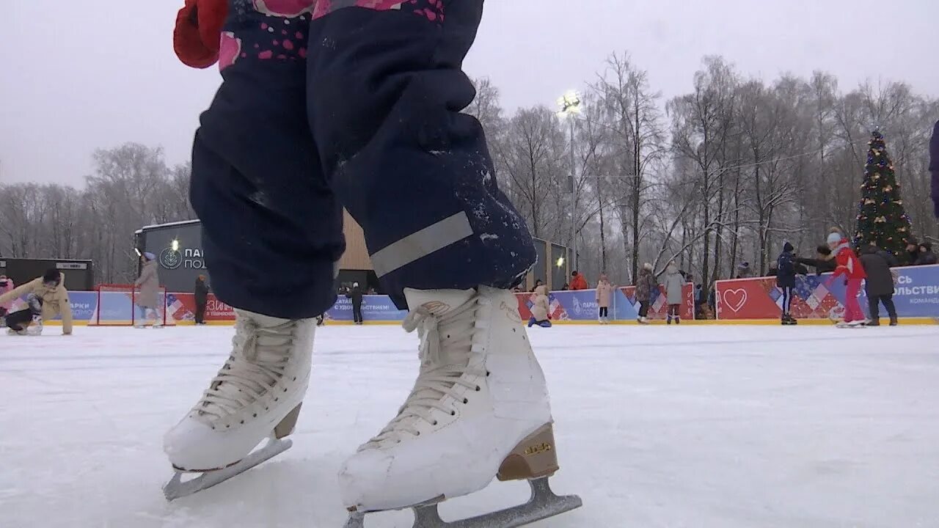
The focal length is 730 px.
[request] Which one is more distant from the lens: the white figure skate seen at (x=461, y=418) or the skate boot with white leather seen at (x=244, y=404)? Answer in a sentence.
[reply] Checking the white figure skate seen at (x=461, y=418) against the skate boot with white leather seen at (x=244, y=404), the farther from the camera turns out to be the skate boot with white leather.
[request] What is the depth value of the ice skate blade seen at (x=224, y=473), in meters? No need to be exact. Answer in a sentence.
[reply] The distance between the lens and the ice skate blade seen at (x=224, y=473) is 0.70 meters.
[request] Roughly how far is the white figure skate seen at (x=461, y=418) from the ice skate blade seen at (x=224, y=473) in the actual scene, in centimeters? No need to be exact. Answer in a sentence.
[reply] The ice skate blade seen at (x=224, y=473) lies at a distance from the white figure skate seen at (x=461, y=418) of about 26 centimeters.
